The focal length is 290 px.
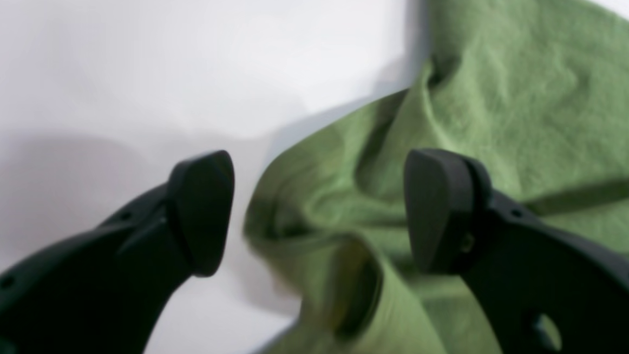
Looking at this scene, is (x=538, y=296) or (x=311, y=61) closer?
(x=538, y=296)

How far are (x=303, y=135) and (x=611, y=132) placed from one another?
0.202 metres

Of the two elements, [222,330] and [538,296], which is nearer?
[538,296]

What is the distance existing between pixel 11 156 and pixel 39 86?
0.046 metres

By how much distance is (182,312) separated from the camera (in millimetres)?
175

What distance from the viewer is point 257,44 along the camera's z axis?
19.7 centimetres

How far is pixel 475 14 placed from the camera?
0.623ft

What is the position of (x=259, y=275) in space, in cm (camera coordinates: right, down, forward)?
(-3.3, 6.0, 17.8)

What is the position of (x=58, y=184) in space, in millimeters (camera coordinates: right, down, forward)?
(-156, 5, 184)

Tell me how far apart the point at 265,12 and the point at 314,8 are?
32 mm

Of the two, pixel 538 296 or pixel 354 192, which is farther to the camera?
pixel 354 192

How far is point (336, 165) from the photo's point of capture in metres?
0.181

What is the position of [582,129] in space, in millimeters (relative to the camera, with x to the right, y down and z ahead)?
(176, -31, 184)

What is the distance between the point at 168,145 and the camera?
18.9 centimetres

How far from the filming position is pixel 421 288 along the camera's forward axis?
0.547ft

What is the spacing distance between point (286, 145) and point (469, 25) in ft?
0.462

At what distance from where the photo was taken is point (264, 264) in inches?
7.02

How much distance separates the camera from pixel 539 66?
0.192 metres

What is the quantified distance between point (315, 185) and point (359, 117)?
52 millimetres

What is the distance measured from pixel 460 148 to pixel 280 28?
0.462ft

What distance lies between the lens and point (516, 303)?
65mm
